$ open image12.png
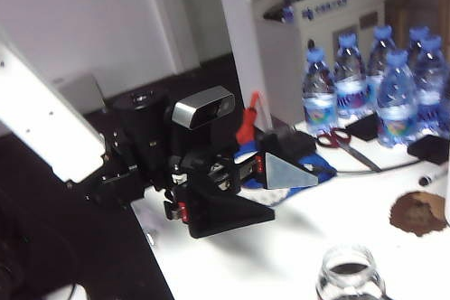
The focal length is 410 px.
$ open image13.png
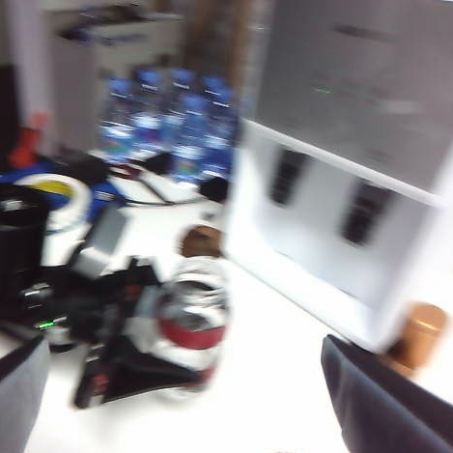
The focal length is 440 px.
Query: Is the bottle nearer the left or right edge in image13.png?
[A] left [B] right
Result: A
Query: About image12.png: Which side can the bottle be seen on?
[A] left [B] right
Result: B
